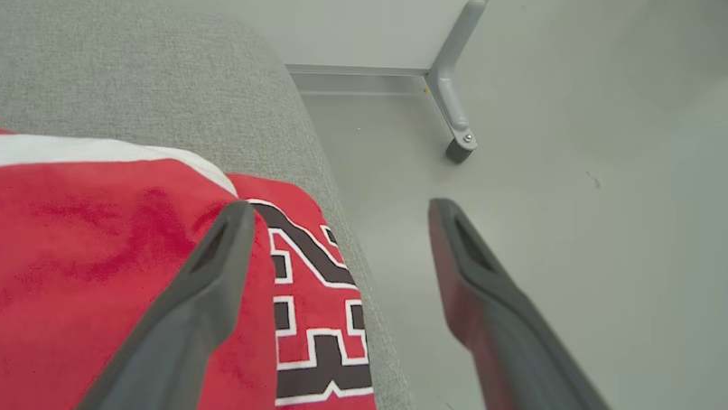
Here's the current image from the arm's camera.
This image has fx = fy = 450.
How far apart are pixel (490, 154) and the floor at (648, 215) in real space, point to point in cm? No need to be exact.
36 cm
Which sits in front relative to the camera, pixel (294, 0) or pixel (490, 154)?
Pixel (294, 0)
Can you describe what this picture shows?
A two-fingered gripper is held over the edge of a grey fabric surface where a red cloth item with white trim and dark, white-outlined lettering lies, with a plain floor and a metal leg with a caster wheel beyond.
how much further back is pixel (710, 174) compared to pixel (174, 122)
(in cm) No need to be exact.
85 cm
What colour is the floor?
Light grey
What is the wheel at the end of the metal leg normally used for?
It lets the thing it is attached to be rolled across the floor.
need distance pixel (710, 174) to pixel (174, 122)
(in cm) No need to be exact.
126 cm
